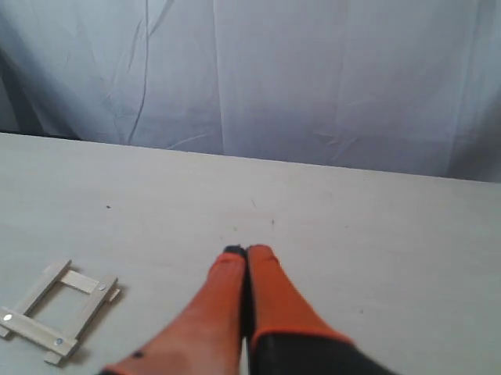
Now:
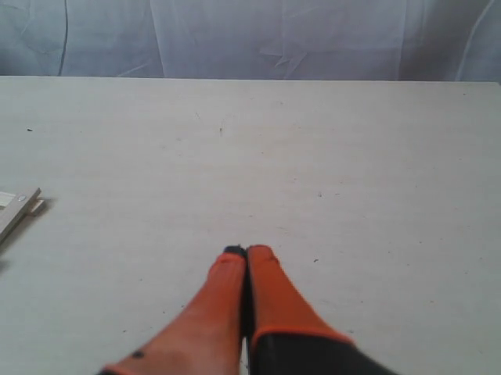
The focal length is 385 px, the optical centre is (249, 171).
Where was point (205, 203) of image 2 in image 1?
hidden
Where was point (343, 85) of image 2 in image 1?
[392, 180]
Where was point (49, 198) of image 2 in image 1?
[123, 285]
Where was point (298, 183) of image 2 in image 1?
[342, 296]
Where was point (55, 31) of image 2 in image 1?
[133, 100]
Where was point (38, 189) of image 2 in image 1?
[116, 278]
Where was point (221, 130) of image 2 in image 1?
[273, 223]
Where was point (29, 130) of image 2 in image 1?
[108, 206]
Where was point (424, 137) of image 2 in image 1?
[468, 254]
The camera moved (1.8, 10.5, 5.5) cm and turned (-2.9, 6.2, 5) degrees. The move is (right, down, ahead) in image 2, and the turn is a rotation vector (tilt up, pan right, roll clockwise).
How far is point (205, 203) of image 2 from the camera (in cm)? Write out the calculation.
Match in image 1: hidden, so can't triangulate
Depth by eye ≈ 40.2 cm
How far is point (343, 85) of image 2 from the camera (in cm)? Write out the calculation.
Match in image 1: (392, 180)
Lens distortion: small
Corrected for the turn = (392, 180) rotated by (2.9, -6.2, -5) degrees = (346, 150)
Parallax in y = 150 - 85 = 65 px
Pixels from centre = 150 - 171 = -21 px
Depth = (focal length × move down - pixels from centre × move ahead) / parallax = (385 × 10.5 - (-21) × 5.5) / 65 = (4042.5 - (-115.5)) / 65 = 4158 / 65 = 64.0 cm
